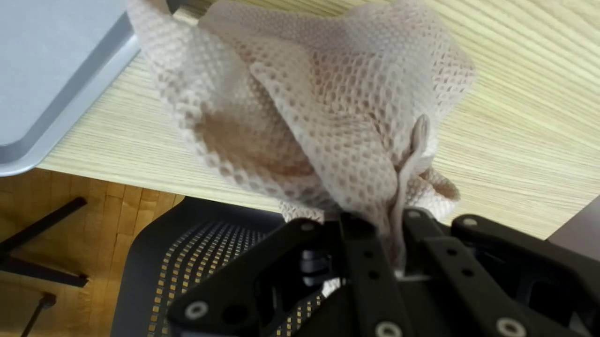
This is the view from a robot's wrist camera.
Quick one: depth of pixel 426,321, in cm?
around 8.1 cm
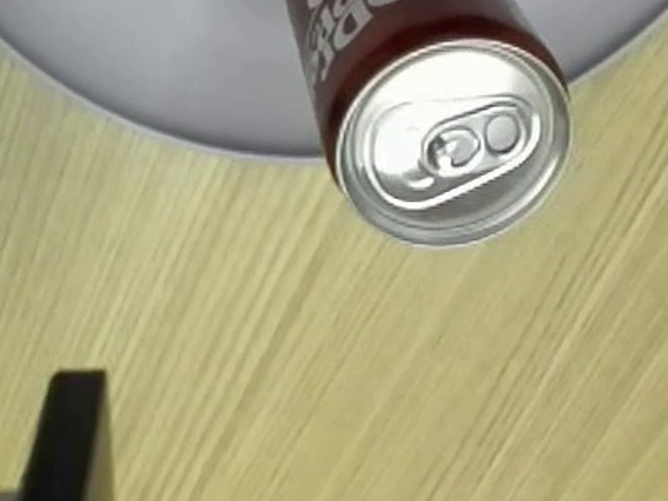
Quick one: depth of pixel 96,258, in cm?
around 40.7 cm
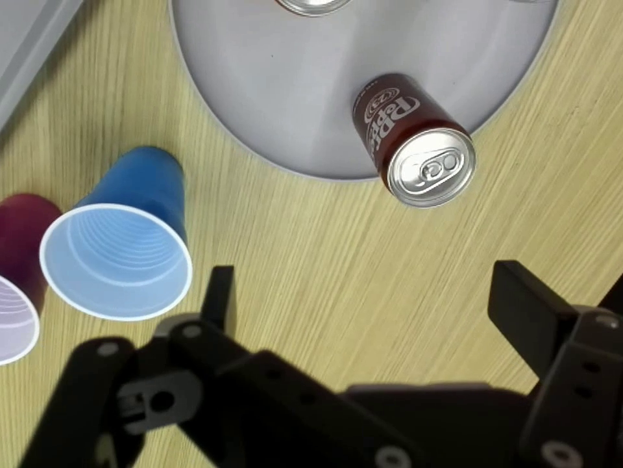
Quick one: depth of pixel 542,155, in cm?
around 41.9 cm
